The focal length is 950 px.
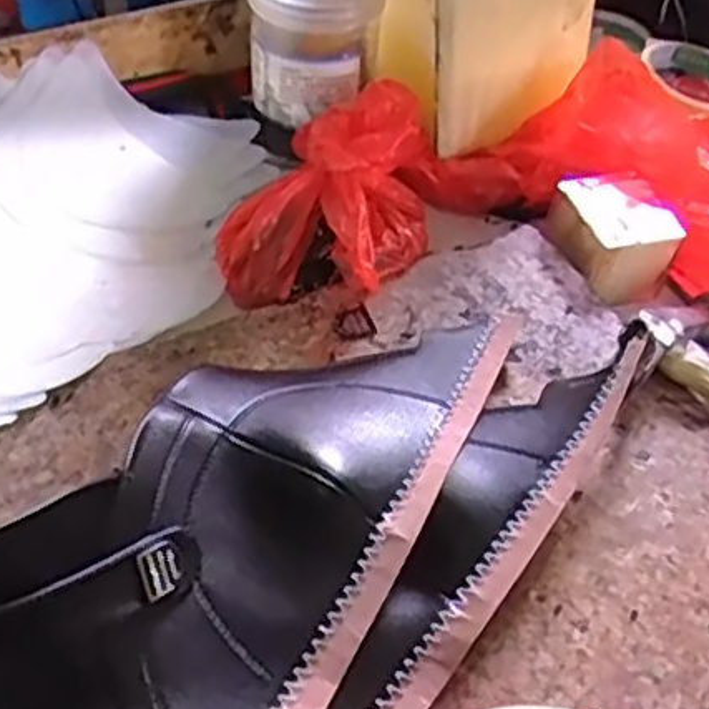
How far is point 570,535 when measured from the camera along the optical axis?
43.1cm

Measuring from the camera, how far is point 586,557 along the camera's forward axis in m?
0.424

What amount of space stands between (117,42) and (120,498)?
387 millimetres

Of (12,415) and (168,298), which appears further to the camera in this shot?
(168,298)

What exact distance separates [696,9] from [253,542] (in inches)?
24.12

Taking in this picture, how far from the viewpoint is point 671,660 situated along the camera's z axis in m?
0.394

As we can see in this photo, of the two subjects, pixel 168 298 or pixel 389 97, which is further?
pixel 389 97

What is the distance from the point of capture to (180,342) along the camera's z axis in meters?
0.495

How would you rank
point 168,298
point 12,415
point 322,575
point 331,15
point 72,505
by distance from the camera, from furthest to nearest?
point 331,15 → point 168,298 → point 12,415 → point 322,575 → point 72,505

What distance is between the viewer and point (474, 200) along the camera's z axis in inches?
24.10

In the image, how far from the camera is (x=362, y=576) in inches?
15.39

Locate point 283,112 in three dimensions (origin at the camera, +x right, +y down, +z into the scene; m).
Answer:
(-0.048, -0.163, 0.632)

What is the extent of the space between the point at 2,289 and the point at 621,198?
1.195ft

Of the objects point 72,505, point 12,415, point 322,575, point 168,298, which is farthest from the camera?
point 168,298

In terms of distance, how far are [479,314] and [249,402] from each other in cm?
15.3

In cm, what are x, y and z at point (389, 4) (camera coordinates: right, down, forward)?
(2.4, -23.8, 63.5)

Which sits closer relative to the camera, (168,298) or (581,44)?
(168,298)

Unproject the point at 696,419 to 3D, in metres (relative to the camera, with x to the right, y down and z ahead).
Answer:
(0.171, 0.032, 0.479)

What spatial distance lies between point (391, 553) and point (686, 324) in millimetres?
221

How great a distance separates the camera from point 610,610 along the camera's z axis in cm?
40.7

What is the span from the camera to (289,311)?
0.516m

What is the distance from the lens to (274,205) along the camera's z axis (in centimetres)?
53.2

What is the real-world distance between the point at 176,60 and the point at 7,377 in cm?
30.4
